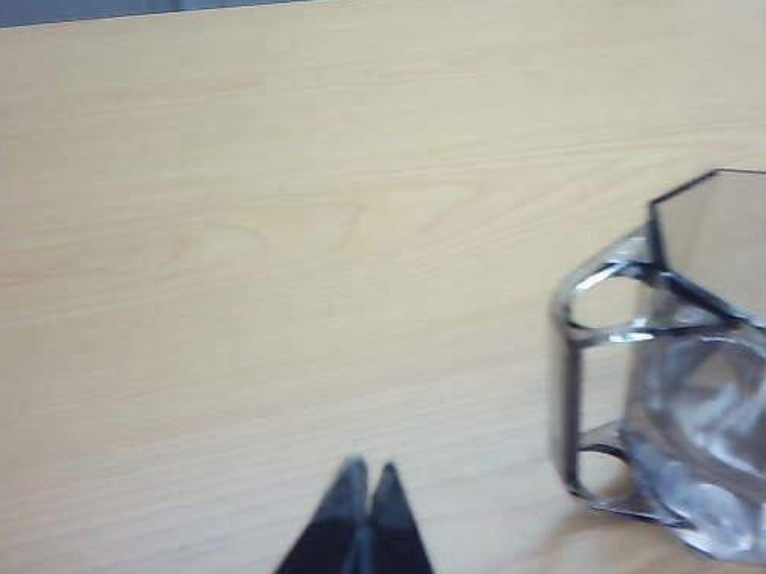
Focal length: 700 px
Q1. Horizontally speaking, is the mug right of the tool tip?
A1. yes

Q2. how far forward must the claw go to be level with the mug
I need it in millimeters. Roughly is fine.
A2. 69

